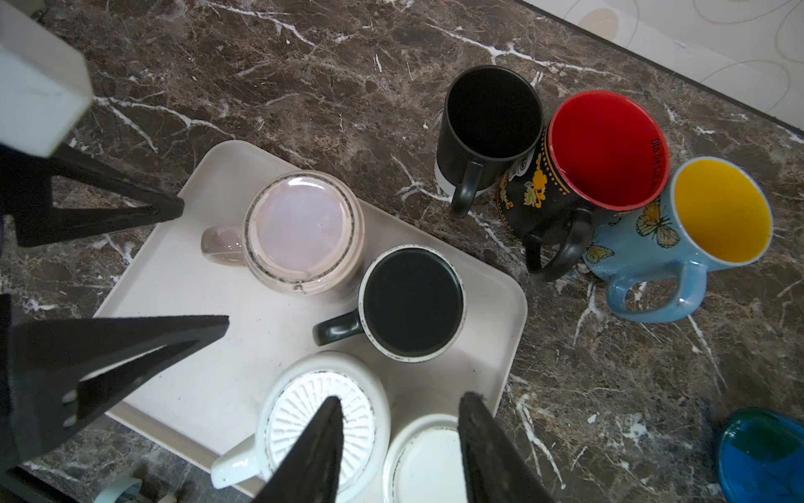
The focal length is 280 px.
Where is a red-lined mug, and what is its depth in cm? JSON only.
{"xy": [599, 170], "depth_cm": 29.8}
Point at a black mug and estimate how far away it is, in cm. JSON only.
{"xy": [492, 105], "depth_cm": 27.8}
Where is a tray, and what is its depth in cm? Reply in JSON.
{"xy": [194, 409], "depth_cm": 26.1}
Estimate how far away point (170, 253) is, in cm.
28.9
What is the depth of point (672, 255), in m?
0.228
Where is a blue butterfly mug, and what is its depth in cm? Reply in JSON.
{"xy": [704, 227], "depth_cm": 26.2}
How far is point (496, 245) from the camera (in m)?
0.322
